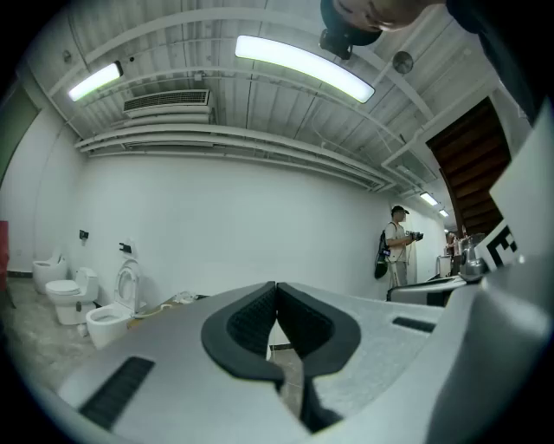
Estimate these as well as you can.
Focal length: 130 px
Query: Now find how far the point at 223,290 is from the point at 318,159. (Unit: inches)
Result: About 82.7 in.
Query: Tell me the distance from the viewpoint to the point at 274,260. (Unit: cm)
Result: Roughly 155.6 cm from the viewpoint.
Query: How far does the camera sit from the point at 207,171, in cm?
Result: Around 165.5 cm.
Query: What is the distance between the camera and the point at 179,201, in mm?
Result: The depth is 1451 mm.
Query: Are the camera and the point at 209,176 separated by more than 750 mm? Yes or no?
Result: yes
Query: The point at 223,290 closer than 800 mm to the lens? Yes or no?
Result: no
